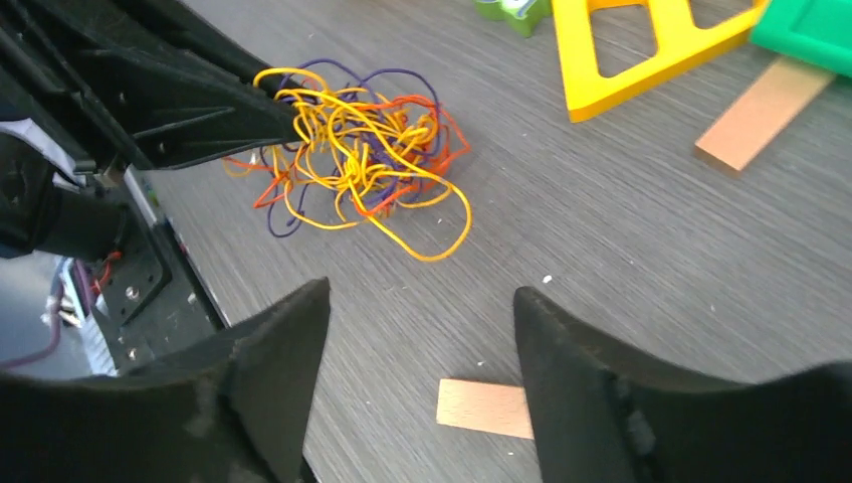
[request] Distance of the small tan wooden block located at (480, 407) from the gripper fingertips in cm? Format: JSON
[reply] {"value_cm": 11.3}
